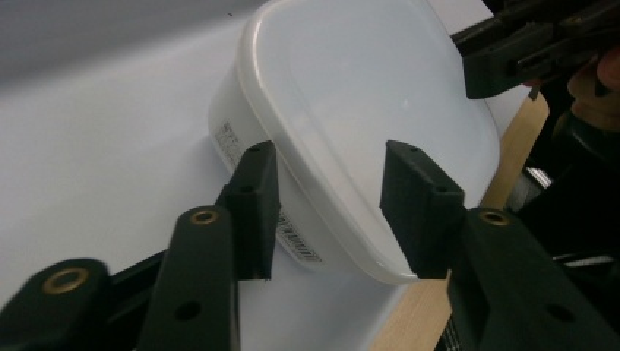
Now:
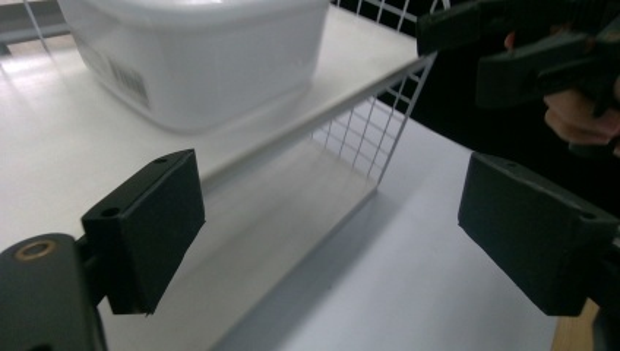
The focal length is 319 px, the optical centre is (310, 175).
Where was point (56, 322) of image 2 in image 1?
on the gripper
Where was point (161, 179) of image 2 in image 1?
on the gripper
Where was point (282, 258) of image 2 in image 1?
out of view
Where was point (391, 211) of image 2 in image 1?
out of view
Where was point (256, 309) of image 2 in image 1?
out of view
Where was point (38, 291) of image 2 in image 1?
on the gripper
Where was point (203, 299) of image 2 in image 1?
out of view
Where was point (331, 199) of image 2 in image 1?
out of view
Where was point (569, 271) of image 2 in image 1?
on the gripper
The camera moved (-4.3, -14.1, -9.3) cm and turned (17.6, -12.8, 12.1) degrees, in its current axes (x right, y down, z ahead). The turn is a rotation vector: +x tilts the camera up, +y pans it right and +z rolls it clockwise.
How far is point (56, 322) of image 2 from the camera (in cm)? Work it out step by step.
Match in image 1: it moves with the camera, so can't triangulate
Depth ≈ 4.5 cm
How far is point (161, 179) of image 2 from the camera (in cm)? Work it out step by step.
Match in image 1: it moves with the camera, so can't triangulate
Depth ≈ 7.7 cm
